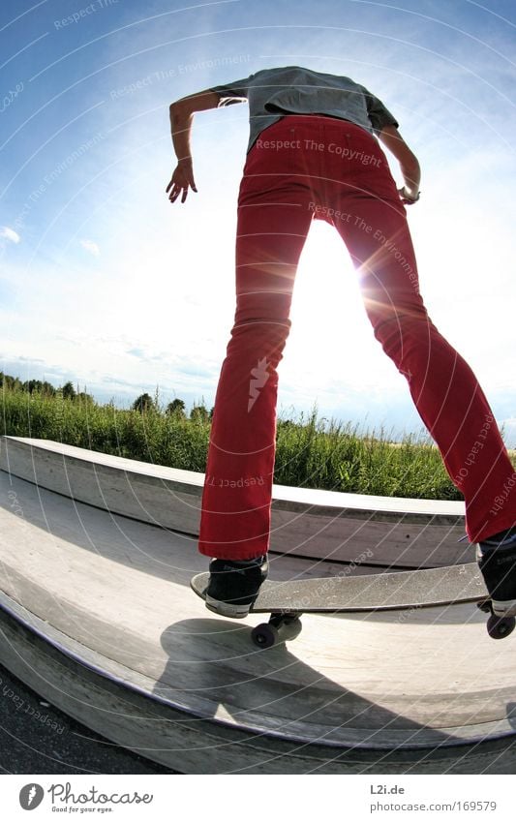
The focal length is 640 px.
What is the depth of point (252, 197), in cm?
134.7
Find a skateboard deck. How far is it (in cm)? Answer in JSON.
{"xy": [364, 597], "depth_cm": 134.9}
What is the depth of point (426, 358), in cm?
122.0
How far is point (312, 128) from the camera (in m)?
1.330
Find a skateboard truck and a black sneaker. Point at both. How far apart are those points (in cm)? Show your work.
Skateboard truck: pixel (277, 629), depth ~ 134.7 cm
Black sneaker: pixel (235, 585), depth ~ 126.9 cm
Difference across the image ~ 14.3 cm
Depth difference = 134.7 - 126.9 = 7.8 cm
Straight-line distance = sqrt(difference across the image**2 + depth difference**2) = sqrt(14.3**2 + 7.8**2) = 16.3 cm
